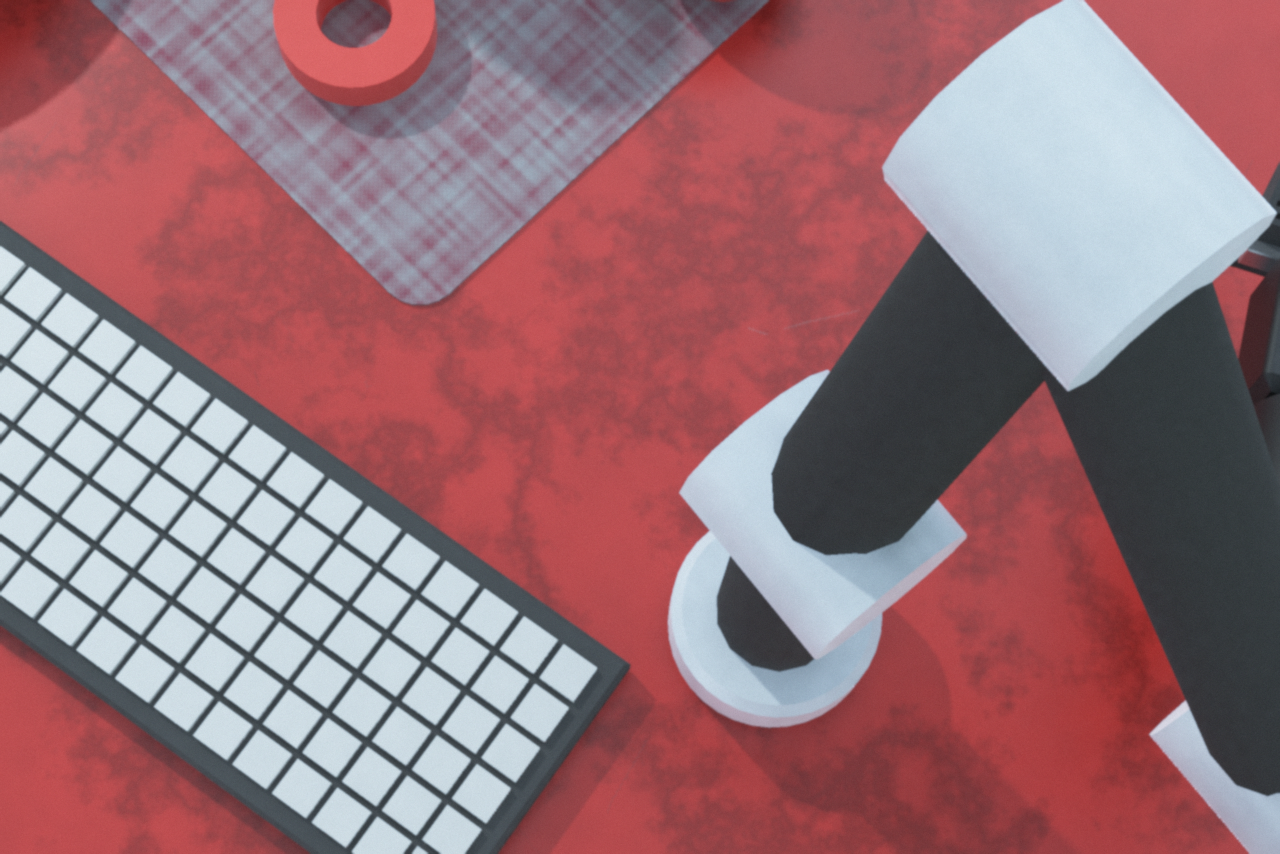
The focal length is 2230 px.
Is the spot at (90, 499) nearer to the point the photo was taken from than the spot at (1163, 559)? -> No
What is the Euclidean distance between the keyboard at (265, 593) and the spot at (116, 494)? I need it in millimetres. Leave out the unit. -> 72
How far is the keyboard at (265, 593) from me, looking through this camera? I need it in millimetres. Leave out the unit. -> 871
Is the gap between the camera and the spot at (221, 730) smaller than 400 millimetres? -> No
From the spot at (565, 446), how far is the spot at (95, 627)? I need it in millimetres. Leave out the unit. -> 198
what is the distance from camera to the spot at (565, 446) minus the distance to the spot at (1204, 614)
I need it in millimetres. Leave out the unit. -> 284
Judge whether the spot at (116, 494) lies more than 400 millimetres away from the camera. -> Yes
